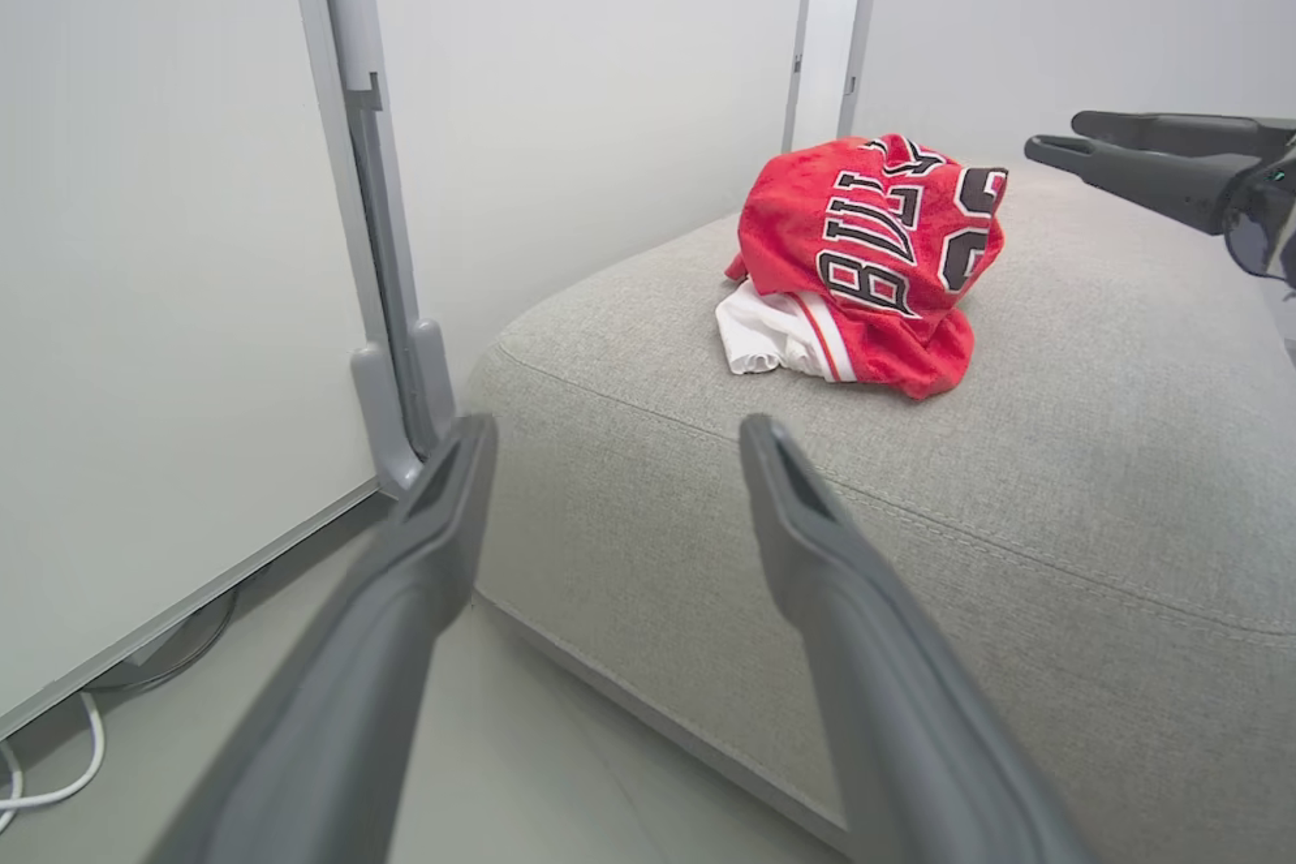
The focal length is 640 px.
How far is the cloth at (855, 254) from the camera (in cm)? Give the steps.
Physical size ≈ 14.3 cm
Opposite edges: (739, 221), (969, 286)
Size in the image = sqrt((969 - 739)^2 + (286 - 221)^2) = 239 px
Distance from the camera = focal length * physical size / size in the image = 640 * 14.3 / 239 = 38.3 cm
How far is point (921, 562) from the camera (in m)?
0.304
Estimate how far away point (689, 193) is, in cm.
118.3
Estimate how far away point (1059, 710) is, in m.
0.274
